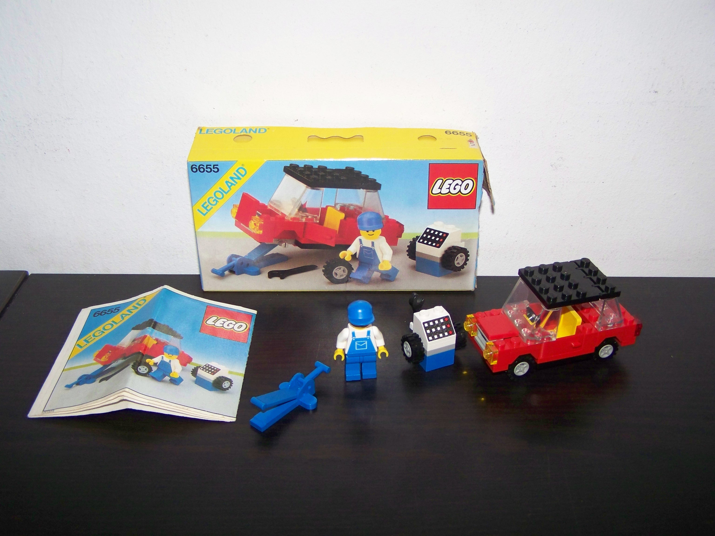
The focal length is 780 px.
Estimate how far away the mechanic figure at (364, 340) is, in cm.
38.0
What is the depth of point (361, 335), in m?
0.372
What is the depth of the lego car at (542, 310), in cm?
40.1
